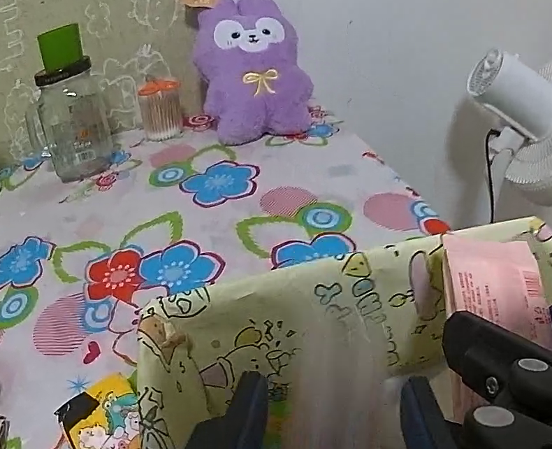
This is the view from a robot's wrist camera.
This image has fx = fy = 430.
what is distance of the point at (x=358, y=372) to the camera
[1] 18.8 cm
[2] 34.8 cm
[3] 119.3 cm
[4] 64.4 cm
1
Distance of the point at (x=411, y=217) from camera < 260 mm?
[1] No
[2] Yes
1
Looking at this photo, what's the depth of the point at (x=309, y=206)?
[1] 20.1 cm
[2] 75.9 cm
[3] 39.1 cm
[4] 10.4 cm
3
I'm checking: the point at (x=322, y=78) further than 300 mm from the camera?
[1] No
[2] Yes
2
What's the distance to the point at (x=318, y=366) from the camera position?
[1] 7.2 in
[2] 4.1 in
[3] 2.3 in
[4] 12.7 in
1
